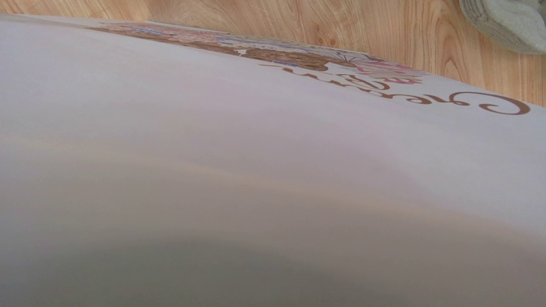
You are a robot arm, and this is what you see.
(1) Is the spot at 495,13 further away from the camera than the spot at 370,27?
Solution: no
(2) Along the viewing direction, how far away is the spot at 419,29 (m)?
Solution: 0.245 m or so.
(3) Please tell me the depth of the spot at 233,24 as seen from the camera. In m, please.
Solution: Roughly 0.253 m.
